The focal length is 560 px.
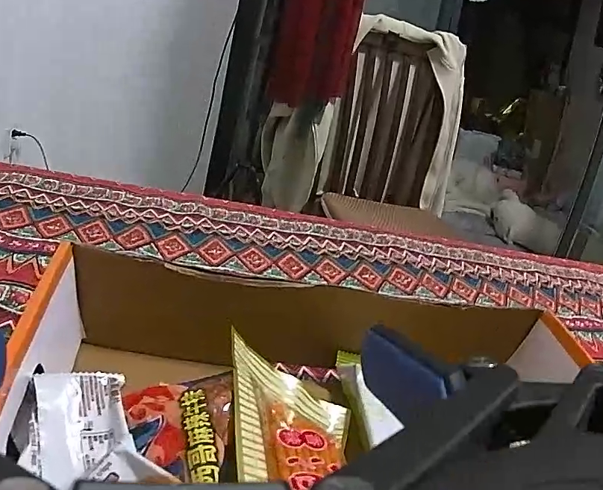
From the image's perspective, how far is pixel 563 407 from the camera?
8.7cm

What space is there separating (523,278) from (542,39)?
11.651 ft

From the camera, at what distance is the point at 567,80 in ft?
11.903

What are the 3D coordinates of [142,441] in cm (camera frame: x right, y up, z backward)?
(-6.4, -8.5, -22.3)

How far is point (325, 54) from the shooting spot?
1.402m

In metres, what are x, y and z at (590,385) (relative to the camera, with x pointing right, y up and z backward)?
(0.056, -0.027, -0.094)

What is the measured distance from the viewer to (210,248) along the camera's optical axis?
1.610 ft

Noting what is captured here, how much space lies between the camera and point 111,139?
1.781 meters

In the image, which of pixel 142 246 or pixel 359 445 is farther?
pixel 142 246

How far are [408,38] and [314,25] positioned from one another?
319mm

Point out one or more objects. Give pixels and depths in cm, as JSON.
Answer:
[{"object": "gold packet", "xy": [287, 429], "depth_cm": 26.6}, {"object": "white-and-silver packet", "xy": [77, 421], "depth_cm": 21.2}, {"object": "red packet", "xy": [186, 421], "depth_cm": 22.9}]

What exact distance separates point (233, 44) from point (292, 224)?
1.315 metres

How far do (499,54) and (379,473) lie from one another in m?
3.886

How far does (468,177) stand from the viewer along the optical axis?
347.1 centimetres

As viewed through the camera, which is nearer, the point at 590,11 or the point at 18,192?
the point at 18,192

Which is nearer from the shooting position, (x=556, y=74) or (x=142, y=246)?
(x=142, y=246)

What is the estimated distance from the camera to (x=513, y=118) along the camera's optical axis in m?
3.779

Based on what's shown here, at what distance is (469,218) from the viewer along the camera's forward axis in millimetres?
3200
